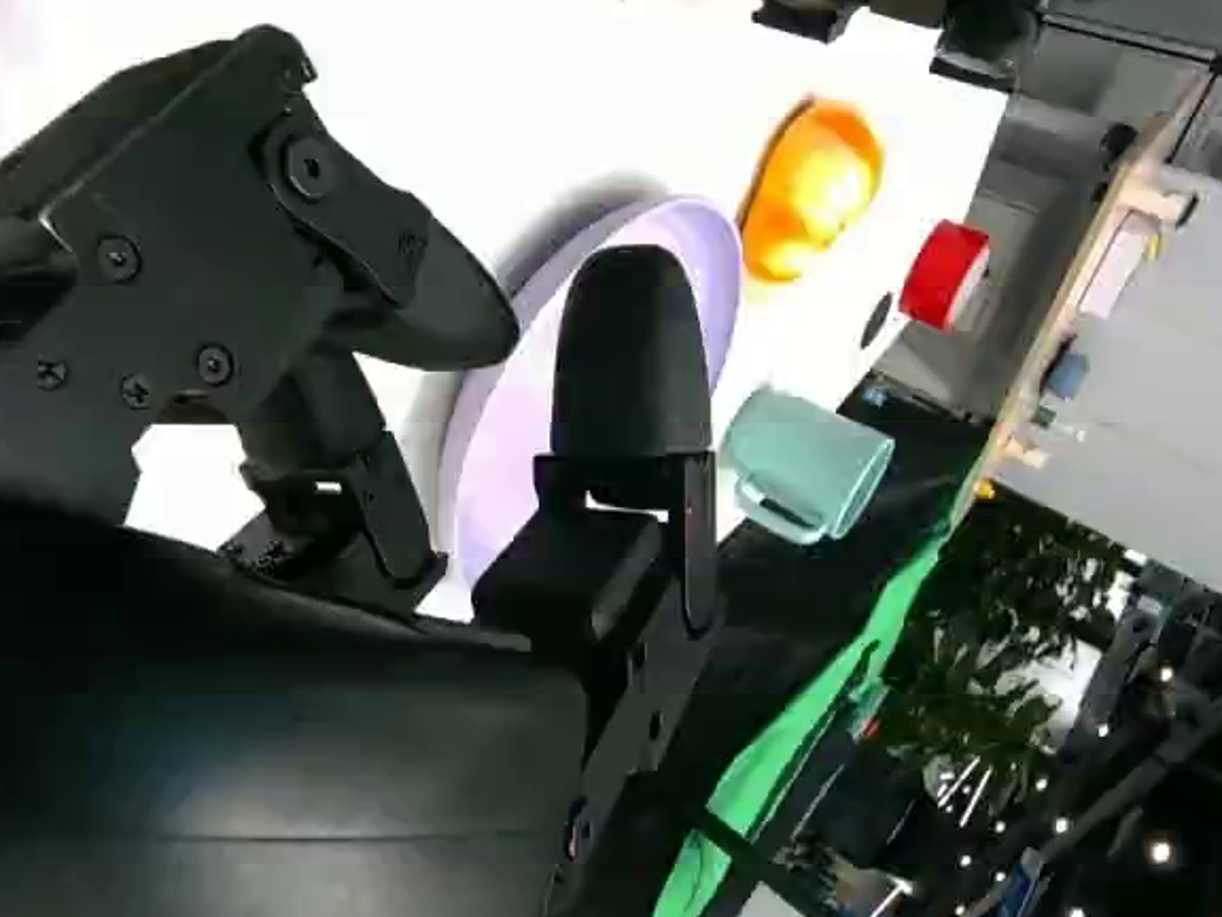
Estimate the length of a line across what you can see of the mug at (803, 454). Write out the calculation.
Actual size: about 9.1 cm
Endpoints: (766, 530), (825, 410)
Size in the image = sqrt((825 - 766)^2 + (530 - 410)^2) = 134 px
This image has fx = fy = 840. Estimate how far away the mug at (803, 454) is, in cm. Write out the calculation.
Depth = focal length * actual size / size in the image = 840 * 9.1 / 134 = 57.0 cm
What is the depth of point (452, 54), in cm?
22.6
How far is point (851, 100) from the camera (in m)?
0.46
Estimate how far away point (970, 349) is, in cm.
207.7
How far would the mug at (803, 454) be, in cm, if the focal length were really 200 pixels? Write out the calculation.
Depth = focal length * actual size / size in the image = 200 * 9.1 / 134 = 13.6 cm
